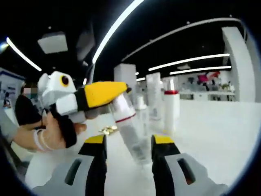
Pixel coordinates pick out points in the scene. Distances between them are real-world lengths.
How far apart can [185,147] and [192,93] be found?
2.356 metres

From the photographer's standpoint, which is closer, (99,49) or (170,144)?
(170,144)

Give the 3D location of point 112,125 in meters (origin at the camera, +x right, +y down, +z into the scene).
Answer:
(-0.069, 0.115, 0.343)

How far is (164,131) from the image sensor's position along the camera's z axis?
0.770 ft

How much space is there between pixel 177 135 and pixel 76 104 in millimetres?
253

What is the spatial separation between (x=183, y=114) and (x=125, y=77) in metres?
3.856

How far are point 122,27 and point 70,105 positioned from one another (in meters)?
2.886

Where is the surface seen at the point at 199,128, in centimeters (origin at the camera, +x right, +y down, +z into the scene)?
(23.6, 10.1, 20.5)

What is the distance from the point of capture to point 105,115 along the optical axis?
20.09 inches

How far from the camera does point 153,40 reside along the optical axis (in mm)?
2434

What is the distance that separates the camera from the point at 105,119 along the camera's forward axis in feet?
1.392

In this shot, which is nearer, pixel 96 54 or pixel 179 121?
pixel 179 121

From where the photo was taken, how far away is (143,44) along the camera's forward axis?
2.887m

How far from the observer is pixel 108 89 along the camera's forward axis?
9.3 centimetres

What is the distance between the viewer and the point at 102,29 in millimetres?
1749

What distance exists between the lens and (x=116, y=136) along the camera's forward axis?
24.8 cm

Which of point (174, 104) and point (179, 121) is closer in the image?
point (174, 104)
